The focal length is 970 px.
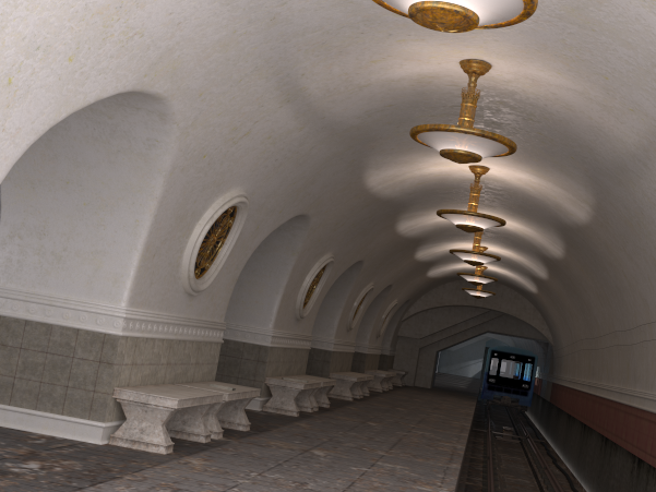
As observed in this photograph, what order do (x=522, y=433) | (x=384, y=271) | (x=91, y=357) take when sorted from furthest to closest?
(x=522, y=433) > (x=384, y=271) > (x=91, y=357)

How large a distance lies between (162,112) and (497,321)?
2821 cm

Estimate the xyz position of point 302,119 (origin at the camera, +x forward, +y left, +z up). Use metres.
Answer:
(9.90, 0.25, 1.28)

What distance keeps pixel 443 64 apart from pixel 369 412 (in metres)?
9.88

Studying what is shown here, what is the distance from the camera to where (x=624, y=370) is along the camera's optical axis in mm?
15921

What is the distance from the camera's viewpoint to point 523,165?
12.9 m

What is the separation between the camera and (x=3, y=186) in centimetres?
895

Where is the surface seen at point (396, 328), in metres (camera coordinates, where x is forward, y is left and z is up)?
(32.76, -2.34, -2.82)

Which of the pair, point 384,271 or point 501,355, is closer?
point 384,271

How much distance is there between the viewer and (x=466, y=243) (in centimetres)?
2290

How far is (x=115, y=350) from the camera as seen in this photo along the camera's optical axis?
8758mm

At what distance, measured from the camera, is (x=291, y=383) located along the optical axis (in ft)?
47.9

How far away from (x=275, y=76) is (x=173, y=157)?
1.13 m

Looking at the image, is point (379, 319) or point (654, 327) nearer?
point (654, 327)

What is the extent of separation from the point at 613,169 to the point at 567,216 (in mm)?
4272

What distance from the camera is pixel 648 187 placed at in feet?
32.1

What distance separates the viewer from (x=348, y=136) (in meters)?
11.2

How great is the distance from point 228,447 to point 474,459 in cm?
1369

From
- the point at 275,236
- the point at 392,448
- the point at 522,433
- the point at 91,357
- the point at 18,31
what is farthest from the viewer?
the point at 522,433

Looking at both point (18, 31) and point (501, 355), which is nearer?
point (18, 31)

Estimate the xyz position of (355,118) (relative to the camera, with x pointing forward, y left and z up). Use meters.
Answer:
(10.59, -0.30, 1.39)

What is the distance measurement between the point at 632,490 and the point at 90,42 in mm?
11117

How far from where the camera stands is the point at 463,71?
933 centimetres
